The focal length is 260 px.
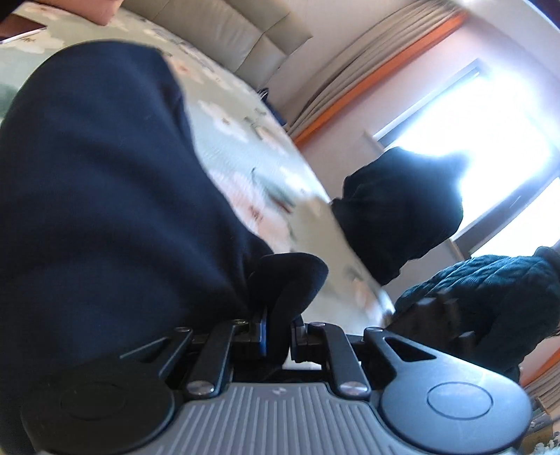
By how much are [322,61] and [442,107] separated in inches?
39.45

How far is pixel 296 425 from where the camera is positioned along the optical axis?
0.05 m

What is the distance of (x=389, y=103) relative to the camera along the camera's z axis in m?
1.57

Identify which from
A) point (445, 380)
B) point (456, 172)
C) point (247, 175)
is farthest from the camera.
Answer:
point (456, 172)

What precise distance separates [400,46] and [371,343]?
2180 mm

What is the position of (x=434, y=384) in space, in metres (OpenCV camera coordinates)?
(0.041, 0.037, 0.054)

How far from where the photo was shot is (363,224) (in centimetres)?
91.9

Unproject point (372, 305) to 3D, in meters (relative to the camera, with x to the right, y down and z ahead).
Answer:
(0.255, 0.160, 0.676)

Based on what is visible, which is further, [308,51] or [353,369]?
[308,51]

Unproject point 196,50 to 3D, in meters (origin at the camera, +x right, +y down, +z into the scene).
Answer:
(-0.456, -1.077, 1.073)

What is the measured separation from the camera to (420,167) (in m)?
0.80

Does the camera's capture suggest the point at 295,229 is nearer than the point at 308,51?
Yes

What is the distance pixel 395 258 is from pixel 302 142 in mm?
1281

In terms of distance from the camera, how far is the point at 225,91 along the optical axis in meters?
0.92

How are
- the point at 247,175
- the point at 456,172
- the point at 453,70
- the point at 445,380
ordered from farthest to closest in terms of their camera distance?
1. the point at 453,70
2. the point at 456,172
3. the point at 247,175
4. the point at 445,380

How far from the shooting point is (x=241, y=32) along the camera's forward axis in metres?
1.14

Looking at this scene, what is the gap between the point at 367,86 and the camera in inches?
61.09

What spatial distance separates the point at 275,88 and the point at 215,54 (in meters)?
0.70

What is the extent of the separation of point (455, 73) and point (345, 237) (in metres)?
1.68

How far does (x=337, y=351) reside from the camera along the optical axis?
0.250 feet

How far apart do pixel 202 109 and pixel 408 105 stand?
158.1 centimetres

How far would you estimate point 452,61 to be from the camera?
124.4 cm
